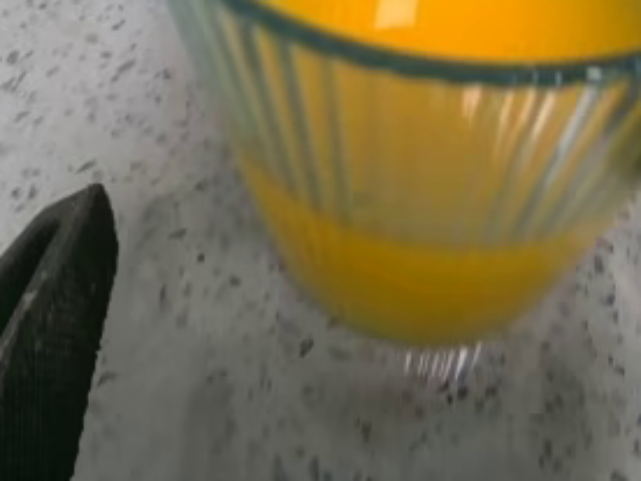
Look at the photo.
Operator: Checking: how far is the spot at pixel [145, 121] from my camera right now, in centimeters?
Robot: Approximately 19.3 cm.
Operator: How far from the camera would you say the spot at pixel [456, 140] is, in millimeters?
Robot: Approximately 74 mm.
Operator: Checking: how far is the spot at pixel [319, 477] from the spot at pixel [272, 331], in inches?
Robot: Approximately 1.3 in.
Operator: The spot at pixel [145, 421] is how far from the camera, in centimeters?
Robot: Approximately 16.1 cm.
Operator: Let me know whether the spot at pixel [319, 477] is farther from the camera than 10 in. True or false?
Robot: False.
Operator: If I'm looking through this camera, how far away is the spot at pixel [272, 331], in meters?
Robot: Approximately 0.168 m.
